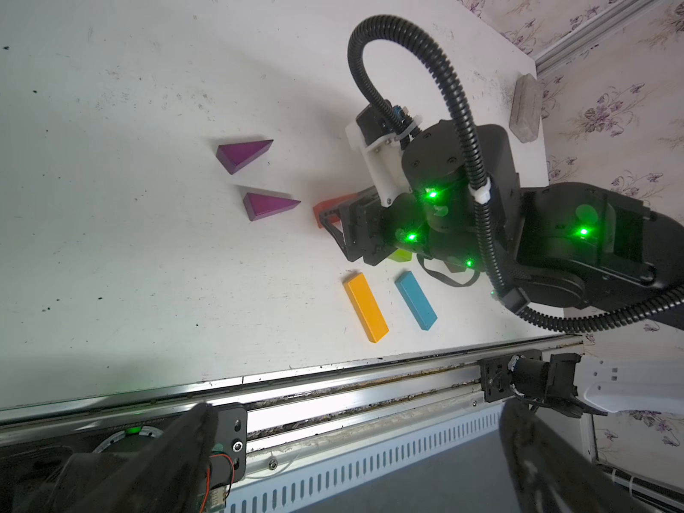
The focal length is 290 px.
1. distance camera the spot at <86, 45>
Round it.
Around 30 centimeters.
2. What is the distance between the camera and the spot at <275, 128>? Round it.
Around 38 centimeters.
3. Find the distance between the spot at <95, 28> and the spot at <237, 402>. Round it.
Around 39 centimeters.
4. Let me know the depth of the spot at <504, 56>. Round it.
Around 70 centimeters.
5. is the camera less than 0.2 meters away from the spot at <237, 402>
No.
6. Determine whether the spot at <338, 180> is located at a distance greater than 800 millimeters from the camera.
No.
